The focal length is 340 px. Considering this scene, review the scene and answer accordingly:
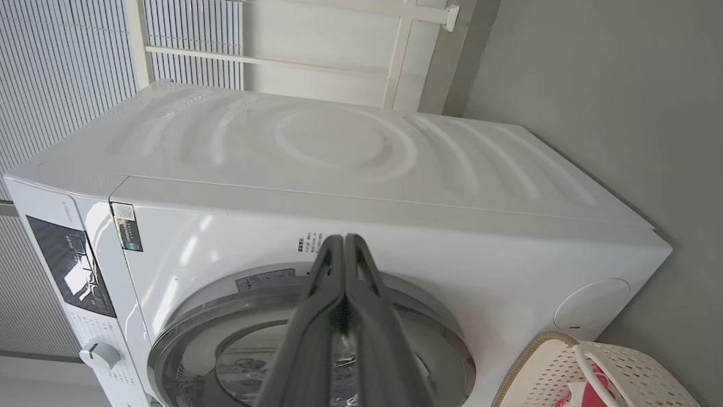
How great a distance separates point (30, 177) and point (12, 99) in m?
1.321

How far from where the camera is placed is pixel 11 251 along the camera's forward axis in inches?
59.34

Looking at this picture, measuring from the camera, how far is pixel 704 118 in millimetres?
444

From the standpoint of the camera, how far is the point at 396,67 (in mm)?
1173

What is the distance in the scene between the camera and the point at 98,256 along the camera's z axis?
1.306 ft

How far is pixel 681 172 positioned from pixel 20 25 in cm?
184.3

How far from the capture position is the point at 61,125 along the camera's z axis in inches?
48.11

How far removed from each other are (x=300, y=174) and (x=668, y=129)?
20.84 inches

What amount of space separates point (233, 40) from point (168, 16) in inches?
9.10

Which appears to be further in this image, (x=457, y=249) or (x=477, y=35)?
(x=477, y=35)

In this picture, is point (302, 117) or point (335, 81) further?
point (335, 81)

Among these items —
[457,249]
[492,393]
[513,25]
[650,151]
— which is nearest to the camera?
[457,249]

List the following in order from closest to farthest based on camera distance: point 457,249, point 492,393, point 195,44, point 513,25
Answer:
point 457,249 < point 492,393 < point 513,25 < point 195,44

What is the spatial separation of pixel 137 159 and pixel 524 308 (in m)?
0.565

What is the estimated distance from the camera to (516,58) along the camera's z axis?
895 millimetres

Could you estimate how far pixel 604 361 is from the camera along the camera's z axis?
0.415 metres

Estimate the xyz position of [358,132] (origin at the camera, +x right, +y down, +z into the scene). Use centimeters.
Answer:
(-0.6, -12.7, 60.0)

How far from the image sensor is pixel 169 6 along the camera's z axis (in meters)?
1.042

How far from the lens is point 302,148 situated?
513 mm

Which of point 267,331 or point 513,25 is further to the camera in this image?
point 513,25

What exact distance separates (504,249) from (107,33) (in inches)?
56.01

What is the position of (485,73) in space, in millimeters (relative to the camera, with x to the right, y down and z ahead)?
(385, -405, 1056)

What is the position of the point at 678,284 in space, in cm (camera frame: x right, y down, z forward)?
(42.2, 10.8, 46.6)
